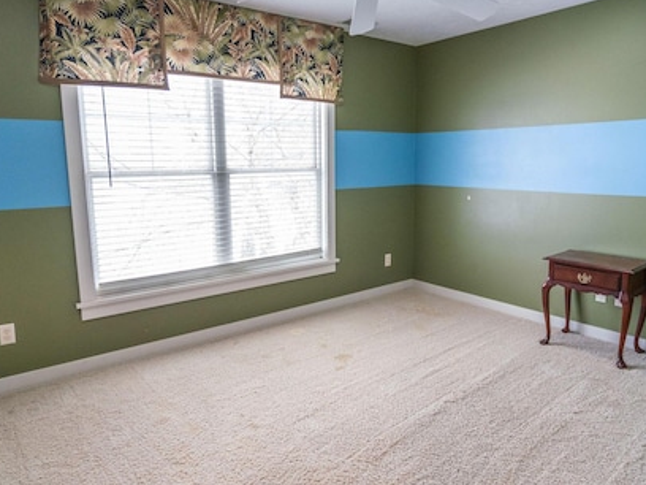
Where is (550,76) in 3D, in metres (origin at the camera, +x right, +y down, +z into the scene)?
(1.77, -1.29, 3.44)

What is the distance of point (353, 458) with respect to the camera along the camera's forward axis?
212cm

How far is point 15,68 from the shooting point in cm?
256

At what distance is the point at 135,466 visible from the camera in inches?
82.7

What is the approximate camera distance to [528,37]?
3.52m

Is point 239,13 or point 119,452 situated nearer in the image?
point 119,452

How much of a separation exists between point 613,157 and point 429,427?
2.32m

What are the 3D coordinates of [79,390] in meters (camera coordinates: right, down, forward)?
(-1.45, 0.88, 2.76)

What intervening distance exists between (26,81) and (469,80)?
11.0 ft

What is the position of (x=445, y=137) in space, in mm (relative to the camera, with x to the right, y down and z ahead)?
(1177, -1011, 4266)

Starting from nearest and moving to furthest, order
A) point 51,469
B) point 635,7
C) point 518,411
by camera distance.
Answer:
1. point 51,469
2. point 518,411
3. point 635,7

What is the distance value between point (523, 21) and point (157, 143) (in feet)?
9.78

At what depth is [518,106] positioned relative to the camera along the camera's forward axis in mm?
3666

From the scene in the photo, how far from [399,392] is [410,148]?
2665 mm

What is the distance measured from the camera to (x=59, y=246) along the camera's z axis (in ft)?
9.22

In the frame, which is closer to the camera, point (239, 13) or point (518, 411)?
point (518, 411)

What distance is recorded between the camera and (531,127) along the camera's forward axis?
11.8 feet

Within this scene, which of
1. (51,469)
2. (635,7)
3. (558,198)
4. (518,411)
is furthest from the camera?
(558,198)

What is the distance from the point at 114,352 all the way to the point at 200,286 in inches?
27.6

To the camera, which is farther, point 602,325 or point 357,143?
point 357,143

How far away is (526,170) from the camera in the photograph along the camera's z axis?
3696 mm

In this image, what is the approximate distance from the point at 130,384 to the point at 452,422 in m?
1.91

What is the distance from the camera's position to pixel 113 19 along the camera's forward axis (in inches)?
107
